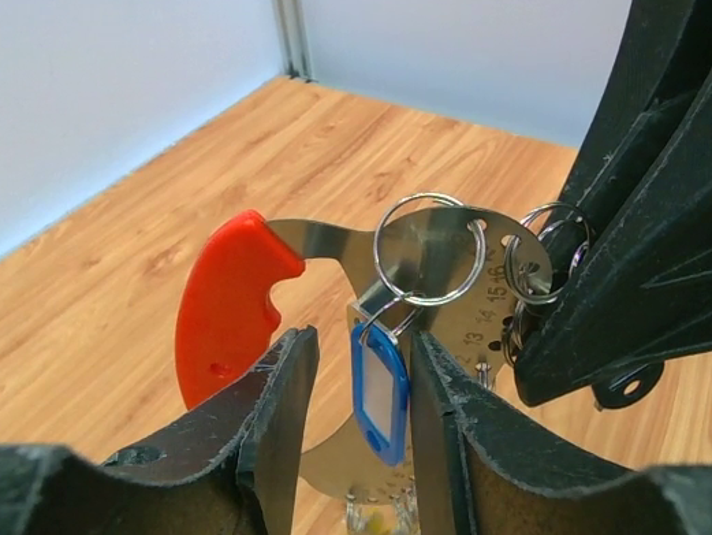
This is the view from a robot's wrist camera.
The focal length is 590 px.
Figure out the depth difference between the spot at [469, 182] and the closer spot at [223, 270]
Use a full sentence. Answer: Seen from the camera, the spot at [469, 182] lies further off than the spot at [223, 270] by about 47.8 cm.
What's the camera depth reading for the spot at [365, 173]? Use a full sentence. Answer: Relative to the camera, the spot at [365, 173] sits at a depth of 64.8 cm.
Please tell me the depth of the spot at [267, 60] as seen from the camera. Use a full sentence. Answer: The spot at [267, 60] appears at a camera distance of 84.5 cm.
